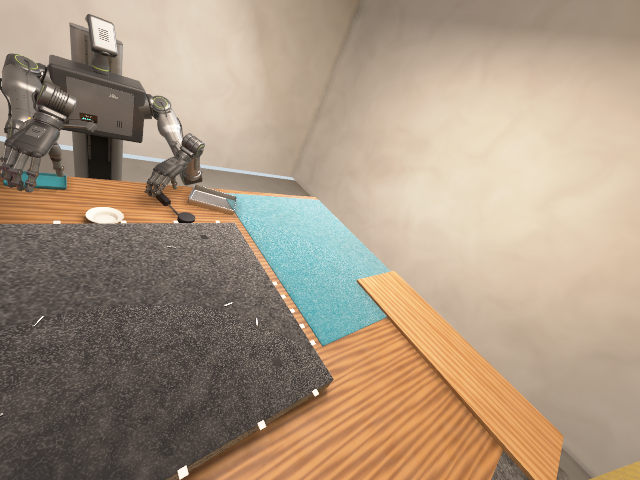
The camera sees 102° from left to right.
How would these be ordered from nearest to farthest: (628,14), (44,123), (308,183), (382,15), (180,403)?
(180,403), (44,123), (628,14), (382,15), (308,183)

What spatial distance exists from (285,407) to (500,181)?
2398 millimetres

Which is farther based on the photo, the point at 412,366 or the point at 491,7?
the point at 491,7

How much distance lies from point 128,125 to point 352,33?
3.026 metres

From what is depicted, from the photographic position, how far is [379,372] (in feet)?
3.079

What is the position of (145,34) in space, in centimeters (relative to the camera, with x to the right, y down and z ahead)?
(-153.7, -181.0, 229.6)

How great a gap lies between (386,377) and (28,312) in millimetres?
1022

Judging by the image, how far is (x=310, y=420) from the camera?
28.10 inches

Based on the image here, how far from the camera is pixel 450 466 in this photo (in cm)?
77.1

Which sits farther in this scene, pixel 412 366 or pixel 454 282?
pixel 454 282

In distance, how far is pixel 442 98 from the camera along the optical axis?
249.8 cm

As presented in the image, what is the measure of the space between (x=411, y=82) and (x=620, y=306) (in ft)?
8.299

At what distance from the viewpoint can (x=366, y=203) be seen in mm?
3211

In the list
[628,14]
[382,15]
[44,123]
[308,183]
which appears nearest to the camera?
[44,123]

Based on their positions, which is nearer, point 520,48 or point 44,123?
point 44,123

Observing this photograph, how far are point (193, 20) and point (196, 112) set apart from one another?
81.0 cm

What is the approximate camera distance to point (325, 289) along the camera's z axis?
46.25 inches

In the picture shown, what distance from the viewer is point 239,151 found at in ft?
11.416

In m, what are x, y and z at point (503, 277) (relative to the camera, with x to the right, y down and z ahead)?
(1.555, 0.318, 2.210)

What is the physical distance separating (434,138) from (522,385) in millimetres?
2306

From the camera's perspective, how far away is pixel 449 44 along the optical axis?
2.429m

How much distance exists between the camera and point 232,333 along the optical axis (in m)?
0.769

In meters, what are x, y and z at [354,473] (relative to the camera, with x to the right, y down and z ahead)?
(0.087, 0.588, 0.656)
